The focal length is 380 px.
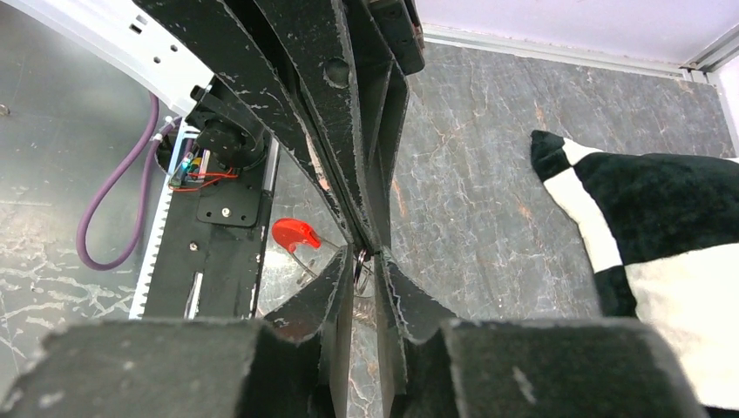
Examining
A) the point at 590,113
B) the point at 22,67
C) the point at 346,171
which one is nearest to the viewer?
the point at 346,171

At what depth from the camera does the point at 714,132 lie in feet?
1.97

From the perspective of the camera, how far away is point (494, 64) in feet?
1.92

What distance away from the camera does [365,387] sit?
411 millimetres

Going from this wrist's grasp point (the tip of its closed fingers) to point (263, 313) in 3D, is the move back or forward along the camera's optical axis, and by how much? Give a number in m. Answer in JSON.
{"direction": "forward", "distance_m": 0.272}

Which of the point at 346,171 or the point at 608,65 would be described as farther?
the point at 608,65

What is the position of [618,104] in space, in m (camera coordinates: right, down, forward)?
(0.398, -0.169, 0.593)

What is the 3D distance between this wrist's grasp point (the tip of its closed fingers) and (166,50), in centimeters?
27.9

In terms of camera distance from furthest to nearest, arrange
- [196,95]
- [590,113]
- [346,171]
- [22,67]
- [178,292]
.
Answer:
[590,113] > [22,67] > [178,292] > [196,95] > [346,171]

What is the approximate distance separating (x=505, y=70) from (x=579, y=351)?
24.78 inches

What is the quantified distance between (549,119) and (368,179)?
1.702ft

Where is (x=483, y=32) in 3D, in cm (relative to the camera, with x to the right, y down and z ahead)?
(19.5, -30.0, 63.3)

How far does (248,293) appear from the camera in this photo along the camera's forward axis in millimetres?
426

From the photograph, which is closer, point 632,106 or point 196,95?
point 196,95

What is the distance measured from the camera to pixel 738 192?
36.9 cm

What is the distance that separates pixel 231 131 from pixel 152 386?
1.156 feet

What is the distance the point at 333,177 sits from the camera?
136mm

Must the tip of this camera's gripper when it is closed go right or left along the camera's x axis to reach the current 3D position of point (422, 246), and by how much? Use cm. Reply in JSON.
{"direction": "right", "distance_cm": 7.0}

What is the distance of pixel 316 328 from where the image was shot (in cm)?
7.3

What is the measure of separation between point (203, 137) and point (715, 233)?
1.671ft

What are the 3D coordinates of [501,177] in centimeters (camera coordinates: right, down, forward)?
(18.5, -4.6, 52.0)

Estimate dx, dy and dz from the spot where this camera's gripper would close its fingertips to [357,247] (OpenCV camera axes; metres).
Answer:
(-0.002, -0.002, 0.003)

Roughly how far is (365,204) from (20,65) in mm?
583

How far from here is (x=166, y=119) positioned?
1.553 ft

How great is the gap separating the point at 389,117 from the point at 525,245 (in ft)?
1.28

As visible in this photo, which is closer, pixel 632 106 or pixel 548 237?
pixel 548 237

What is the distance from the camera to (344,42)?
104 mm
